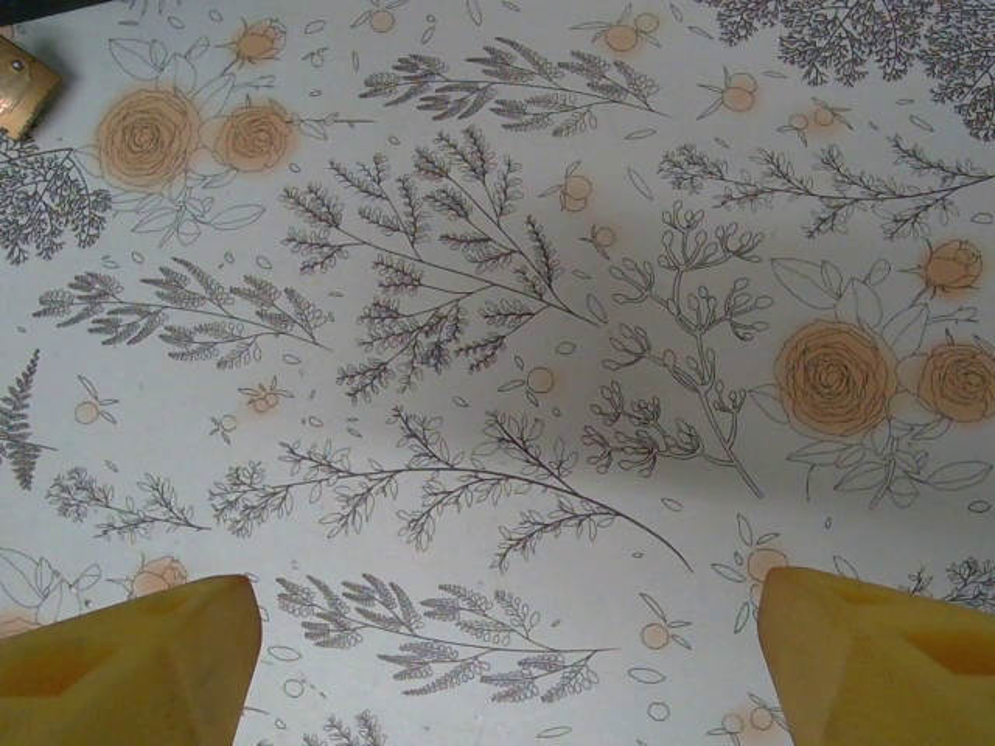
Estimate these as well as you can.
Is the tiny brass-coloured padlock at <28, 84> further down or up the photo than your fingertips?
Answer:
up
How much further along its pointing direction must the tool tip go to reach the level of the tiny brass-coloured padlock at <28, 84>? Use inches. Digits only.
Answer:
6.7
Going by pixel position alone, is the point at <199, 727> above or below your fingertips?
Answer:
below
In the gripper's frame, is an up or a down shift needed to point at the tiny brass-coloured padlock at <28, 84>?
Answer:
up
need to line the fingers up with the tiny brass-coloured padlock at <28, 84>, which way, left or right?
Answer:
left
